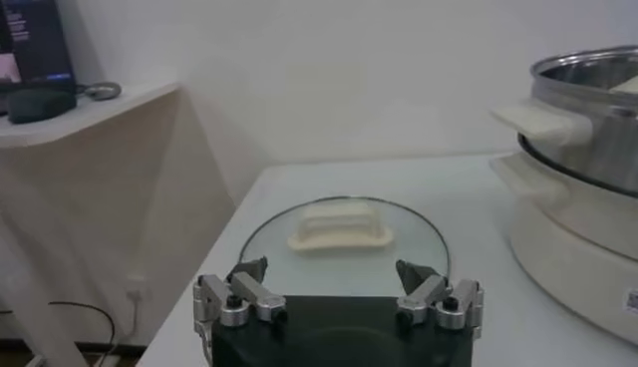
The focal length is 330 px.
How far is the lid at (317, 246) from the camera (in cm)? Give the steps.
True span ≈ 27.0 cm
Edge pixels: (244, 246), (446, 246)
Span in the image = 446 - 244 = 202 px
Depth = focal length × true span / span in the image = 330 × 27.0 / 202 = 44.1 cm
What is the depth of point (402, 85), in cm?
62.4
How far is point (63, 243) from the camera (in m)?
0.94
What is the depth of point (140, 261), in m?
0.93
